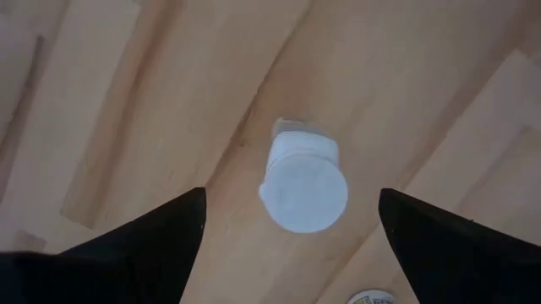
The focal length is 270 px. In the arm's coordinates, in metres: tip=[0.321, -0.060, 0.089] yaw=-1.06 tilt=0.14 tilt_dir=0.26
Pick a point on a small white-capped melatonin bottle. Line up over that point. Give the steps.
Small white-capped melatonin bottle: at (303, 184)
Spot straight below the gripper: (293, 188)
Error right in the picture ≈ 0.005 m
Error up in the picture ≈ 0.002 m
Picture right, in the arm's axes = (cos(yaw), sin(yaw)) = (cos(-1.06), sin(-1.06)) = (0.489, -0.872)
Picture up, in the arm's axes = (-sin(yaw), cos(yaw)) = (0.872, 0.489)
Move = error right * picture right + error up * picture up = 0.005 * (0.489, -0.872) + 0.002 * (0.872, 0.489) = (0.004, -0.003) m
Target = tip + move = (0.321, -0.060) + (0.004, -0.003) = (0.325, -0.063) m
Distance to move = sqrt(0.004^2 + (-0.003)^2) = 0.005 m
Lined up already (within 0.02 m)? 0.005 < 0.02, so yes
